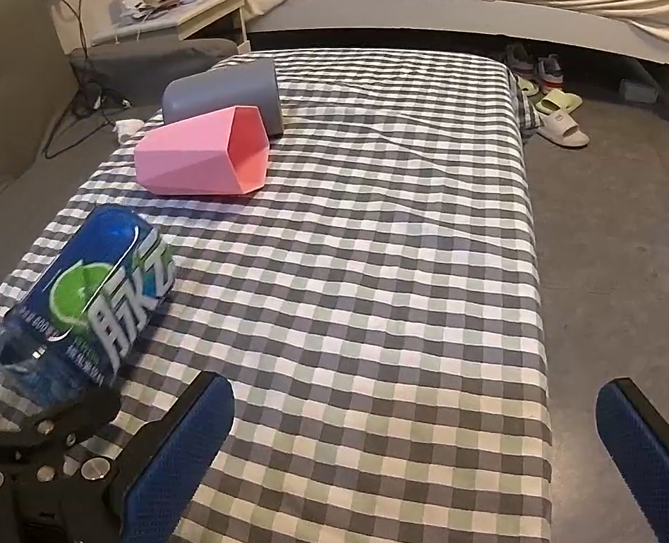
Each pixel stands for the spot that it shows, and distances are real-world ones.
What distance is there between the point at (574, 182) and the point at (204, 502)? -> 1.249 meters.
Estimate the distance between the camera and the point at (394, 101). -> 0.411 meters.
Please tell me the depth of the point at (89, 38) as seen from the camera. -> 1.151 meters.
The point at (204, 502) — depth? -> 0.171 meters.
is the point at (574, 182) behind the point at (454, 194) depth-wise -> Yep.
